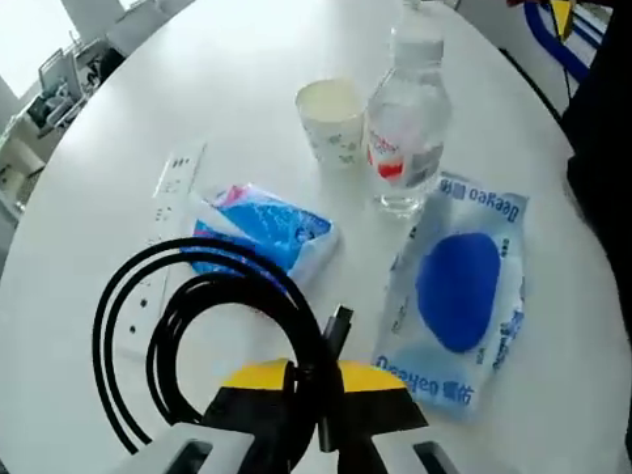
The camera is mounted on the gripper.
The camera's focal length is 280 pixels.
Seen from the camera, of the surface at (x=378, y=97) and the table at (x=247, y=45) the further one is the table at (x=247, y=45).
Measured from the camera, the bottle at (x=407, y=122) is 158 mm away.
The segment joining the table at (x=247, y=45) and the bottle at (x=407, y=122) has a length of 570 mm.
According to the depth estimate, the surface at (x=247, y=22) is 621 mm from the camera.
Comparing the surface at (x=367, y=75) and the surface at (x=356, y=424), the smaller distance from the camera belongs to the surface at (x=356, y=424).
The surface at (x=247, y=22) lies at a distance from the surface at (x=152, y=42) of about 567 mm.
